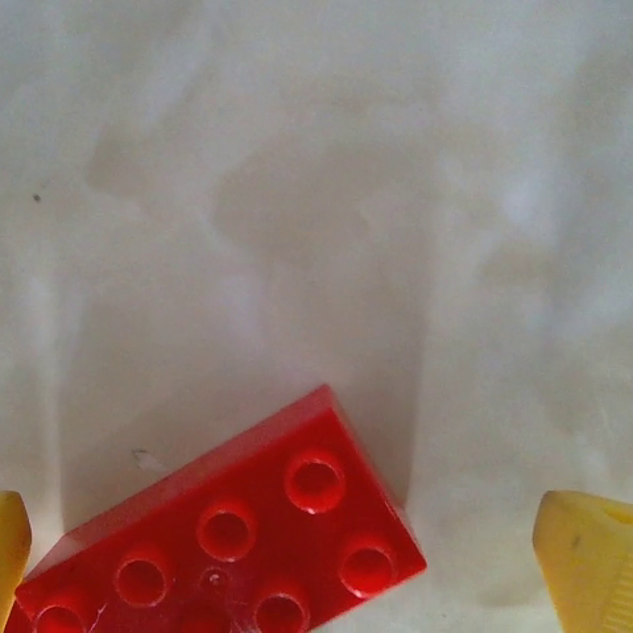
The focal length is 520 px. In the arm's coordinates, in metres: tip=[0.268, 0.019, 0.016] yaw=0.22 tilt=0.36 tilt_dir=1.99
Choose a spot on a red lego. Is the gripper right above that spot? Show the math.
Red lego: at (234, 534)
Going straight down, the gripper lands at: (283, 518)
Gap right in the picture ≈ -0.008 m
Gap up in the picture ≈ 0.003 m
Picture right, in the arm's axes = (cos(yaw), sin(yaw)) = (cos(0.22), sin(0.22)) = (0.976, 0.218)
Picture up, in the arm's axes = (-sin(yaw), cos(yaw)) = (-0.218, 0.976)
Move = gap right × picture right + gap up × picture up = -0.008 × (0.976, 0.218) + 0.003 × (-0.218, 0.976) = (-0.008, 0.001) m
Goal = tip + move = (0.268, 0.019) + (-0.008, 0.001) = (0.260, 0.020) m
Distance to move = √((-0.008)² + 0.001²) = 0.008 m
Lined up (within 0.02 m)? 0.008 < 0.02, so yes
